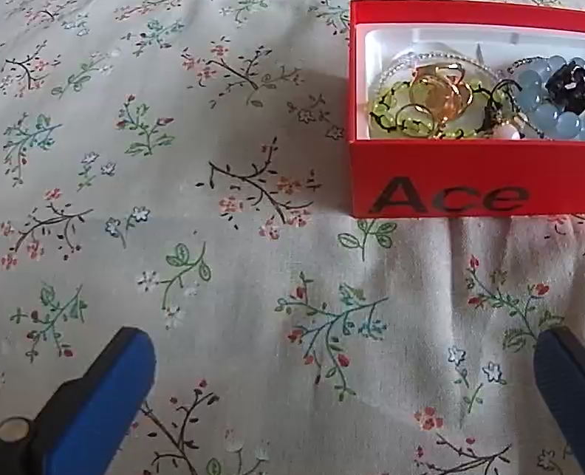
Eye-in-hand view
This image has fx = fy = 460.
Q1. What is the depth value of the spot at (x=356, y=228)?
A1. 20.4 centimeters.

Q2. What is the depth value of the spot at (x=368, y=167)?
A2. 17.3 centimeters.

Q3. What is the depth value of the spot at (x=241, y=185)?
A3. 21.4 centimeters.

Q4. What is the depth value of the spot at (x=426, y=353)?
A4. 17.5 centimeters.

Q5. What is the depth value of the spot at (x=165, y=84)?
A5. 25.5 centimeters.

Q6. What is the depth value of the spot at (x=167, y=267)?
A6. 20.0 centimeters.

